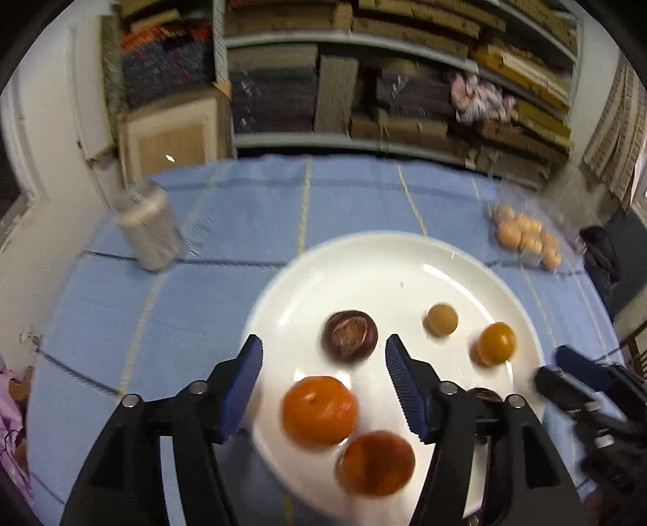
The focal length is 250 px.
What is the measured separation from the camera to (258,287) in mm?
236

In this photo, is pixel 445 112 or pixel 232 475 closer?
pixel 232 475

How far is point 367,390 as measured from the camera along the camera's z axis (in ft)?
0.574

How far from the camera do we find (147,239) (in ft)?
0.679

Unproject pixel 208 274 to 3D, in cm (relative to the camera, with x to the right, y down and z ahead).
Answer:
(-12.4, -0.1, 24.3)

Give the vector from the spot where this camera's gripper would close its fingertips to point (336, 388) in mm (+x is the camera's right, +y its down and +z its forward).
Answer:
(7, 31, 5)

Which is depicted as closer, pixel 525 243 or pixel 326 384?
pixel 326 384

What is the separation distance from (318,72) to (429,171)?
0.828 metres

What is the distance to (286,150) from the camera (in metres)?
1.090

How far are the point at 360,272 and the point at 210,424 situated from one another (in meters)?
0.193

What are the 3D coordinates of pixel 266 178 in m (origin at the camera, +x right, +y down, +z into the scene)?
(-0.092, -0.153, 0.366)

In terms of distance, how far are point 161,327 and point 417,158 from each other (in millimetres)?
1225

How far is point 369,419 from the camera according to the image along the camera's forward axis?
16.0 centimetres

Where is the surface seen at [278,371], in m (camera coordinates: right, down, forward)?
(-0.034, 0.069, 0.167)

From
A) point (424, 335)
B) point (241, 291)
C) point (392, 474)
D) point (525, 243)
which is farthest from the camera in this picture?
point (525, 243)

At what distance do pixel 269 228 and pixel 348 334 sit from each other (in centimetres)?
17.2

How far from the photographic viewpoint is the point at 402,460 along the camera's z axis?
0.352 feet

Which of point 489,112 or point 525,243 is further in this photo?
point 489,112

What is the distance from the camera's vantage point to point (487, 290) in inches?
8.46

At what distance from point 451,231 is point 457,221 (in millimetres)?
33

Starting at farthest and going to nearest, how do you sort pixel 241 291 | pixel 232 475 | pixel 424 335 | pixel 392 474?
pixel 241 291
pixel 424 335
pixel 232 475
pixel 392 474

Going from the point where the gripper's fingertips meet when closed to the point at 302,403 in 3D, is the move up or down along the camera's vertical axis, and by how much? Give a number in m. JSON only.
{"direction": "down", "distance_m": 0.038}

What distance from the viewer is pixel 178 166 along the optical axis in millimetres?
941

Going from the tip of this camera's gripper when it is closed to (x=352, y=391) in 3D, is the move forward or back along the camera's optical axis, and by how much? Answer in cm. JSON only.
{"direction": "forward", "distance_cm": 4.4}

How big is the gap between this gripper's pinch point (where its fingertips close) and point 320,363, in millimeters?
65

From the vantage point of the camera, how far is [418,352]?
19.5 centimetres

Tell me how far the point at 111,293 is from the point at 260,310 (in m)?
0.206
